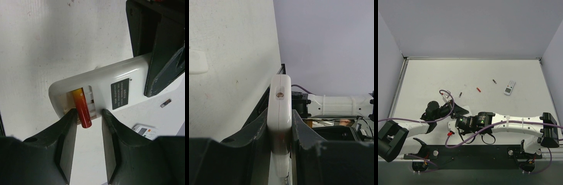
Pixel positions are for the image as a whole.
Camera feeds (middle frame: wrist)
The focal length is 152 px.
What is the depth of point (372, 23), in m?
0.628
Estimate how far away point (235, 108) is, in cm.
33.9
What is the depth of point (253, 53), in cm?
43.2
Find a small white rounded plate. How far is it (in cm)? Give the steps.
Pixel: (193, 65)
Opposite edges: (191, 49), (194, 74)
Size in pixels = √((194 − 191)² + (74 − 49)²) = 25 px
Actual size ≈ 3.7 cm
Depth = focal length × actual size / size in pixels = 152 × 3.7 / 25 = 22.5 cm
